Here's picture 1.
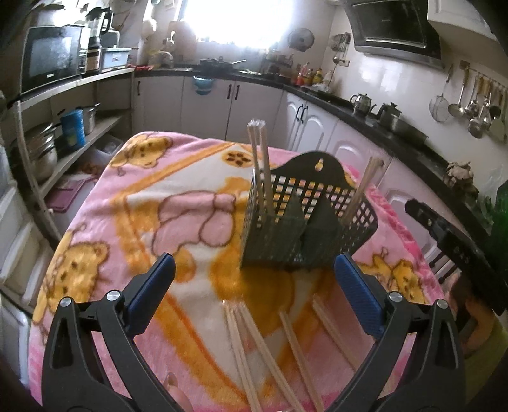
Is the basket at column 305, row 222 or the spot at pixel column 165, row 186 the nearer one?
the basket at column 305, row 222
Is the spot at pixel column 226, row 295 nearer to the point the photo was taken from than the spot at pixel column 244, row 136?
yes
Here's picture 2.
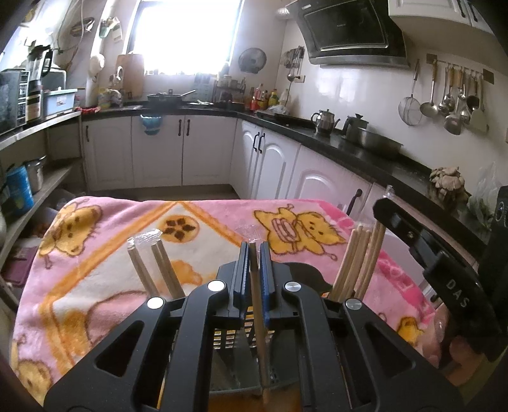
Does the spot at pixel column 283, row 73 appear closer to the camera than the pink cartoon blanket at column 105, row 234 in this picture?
no
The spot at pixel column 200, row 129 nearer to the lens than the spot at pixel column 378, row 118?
no
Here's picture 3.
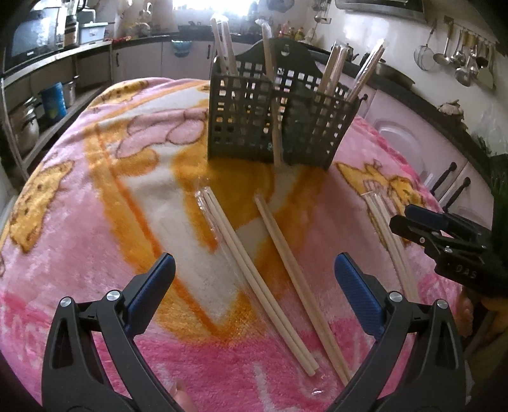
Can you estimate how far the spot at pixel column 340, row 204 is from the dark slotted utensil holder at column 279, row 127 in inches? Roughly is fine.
5 inches
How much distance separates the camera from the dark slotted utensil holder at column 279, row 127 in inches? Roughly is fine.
9 inches
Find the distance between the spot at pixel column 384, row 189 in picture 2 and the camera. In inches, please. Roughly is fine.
18 inches
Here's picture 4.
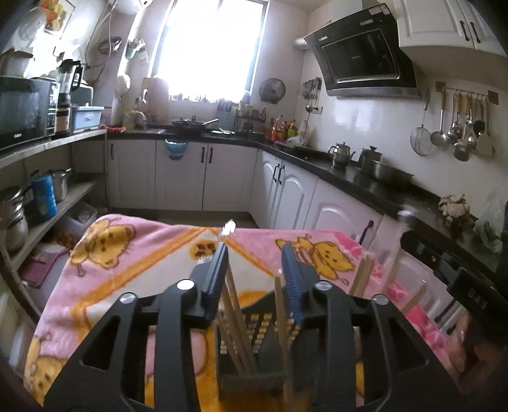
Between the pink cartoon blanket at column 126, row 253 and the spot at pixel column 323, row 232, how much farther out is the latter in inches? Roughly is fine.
11 inches
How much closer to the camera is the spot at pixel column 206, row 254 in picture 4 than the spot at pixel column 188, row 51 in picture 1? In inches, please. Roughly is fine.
40 inches
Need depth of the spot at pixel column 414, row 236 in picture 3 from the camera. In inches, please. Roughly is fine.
5 inches
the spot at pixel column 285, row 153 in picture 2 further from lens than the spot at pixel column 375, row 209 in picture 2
yes
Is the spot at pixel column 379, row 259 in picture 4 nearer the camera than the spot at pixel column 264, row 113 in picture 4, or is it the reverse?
the spot at pixel column 379, row 259 in picture 4
